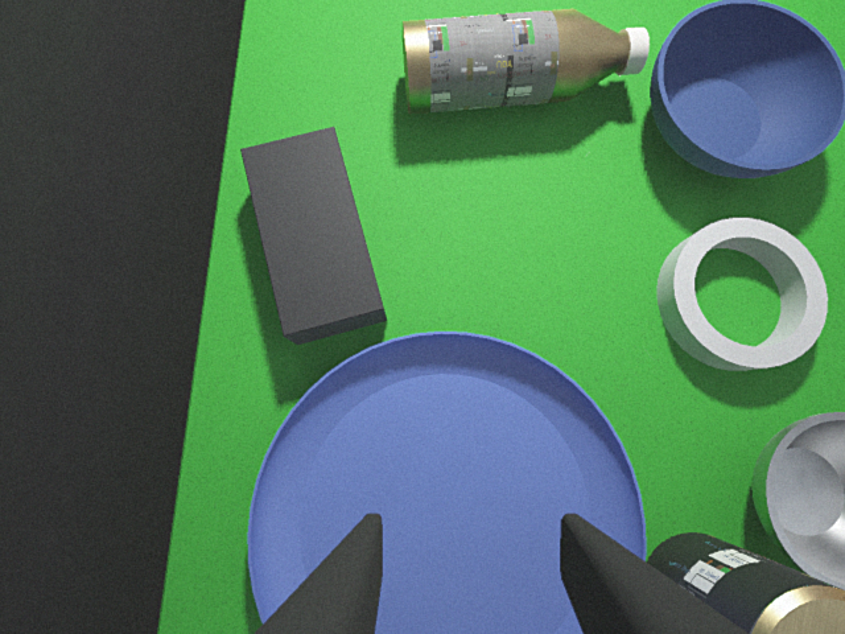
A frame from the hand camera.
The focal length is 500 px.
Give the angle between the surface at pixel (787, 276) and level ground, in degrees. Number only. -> 90
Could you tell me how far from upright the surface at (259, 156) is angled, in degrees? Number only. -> 90
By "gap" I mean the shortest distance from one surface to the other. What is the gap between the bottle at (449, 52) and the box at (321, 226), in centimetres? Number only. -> 5.5
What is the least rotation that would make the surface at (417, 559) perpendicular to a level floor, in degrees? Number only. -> 90
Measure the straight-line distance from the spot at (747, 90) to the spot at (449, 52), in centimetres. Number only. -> 24.2
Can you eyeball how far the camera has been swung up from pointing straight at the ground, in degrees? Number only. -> 11
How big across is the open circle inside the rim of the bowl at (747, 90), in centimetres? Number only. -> 12.3
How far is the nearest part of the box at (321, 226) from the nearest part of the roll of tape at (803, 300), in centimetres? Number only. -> 19.3
